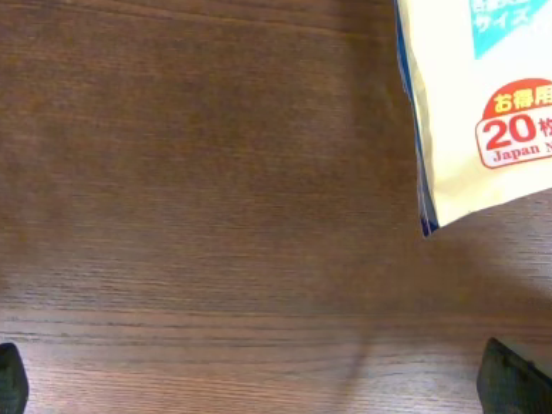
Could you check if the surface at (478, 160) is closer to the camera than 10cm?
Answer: nope
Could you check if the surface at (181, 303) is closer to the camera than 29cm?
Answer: yep
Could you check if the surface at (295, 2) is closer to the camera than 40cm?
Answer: yep
